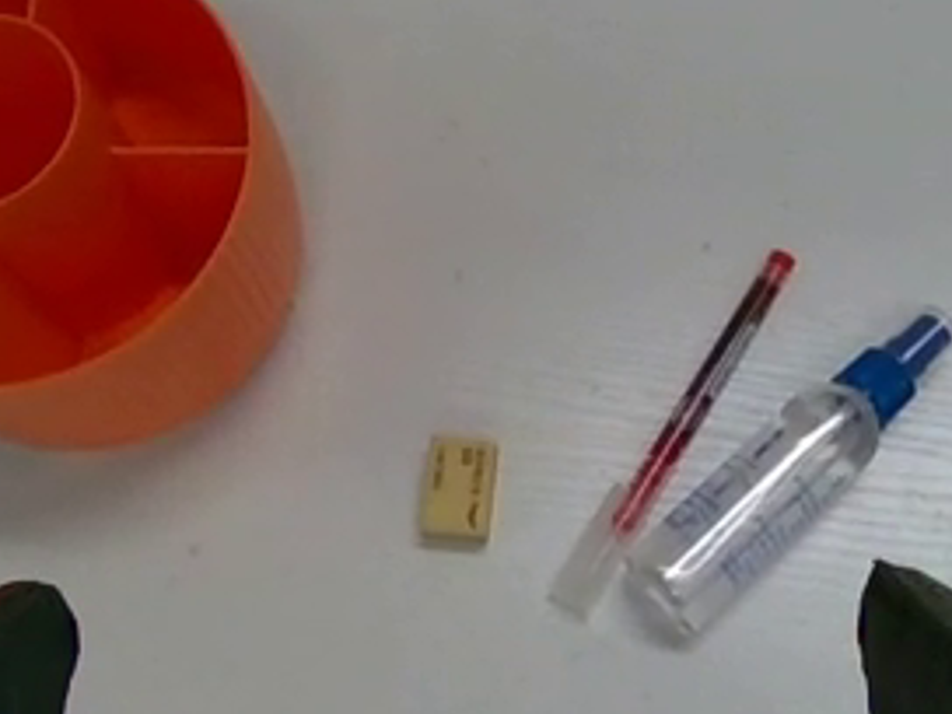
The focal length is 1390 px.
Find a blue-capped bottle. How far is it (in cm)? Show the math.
Pixel: (726, 537)
Edge pixels: (651, 608), (943, 316)
Span in the image = sqrt((943 - 651)**2 + (608 - 316)**2) = 413 px
Actual span ~ 13.5 cm
Distance = focal length * actual span / span in the image = 1390 * 13.5 / 413 = 45.4 cm
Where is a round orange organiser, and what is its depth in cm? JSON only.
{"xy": [33, 187], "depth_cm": 37.3}
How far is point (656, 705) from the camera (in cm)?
43.9
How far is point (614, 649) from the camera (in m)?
0.45
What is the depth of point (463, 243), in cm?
48.8
